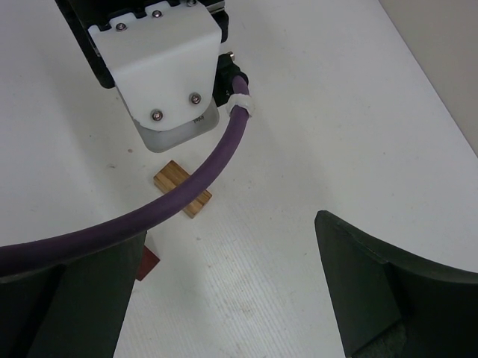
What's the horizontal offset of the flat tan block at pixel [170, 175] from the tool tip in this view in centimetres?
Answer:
left: 6.9
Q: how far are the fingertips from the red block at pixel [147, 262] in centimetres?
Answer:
19.6
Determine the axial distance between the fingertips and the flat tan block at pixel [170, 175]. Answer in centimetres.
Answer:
12.6
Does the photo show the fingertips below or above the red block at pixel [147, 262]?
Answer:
above
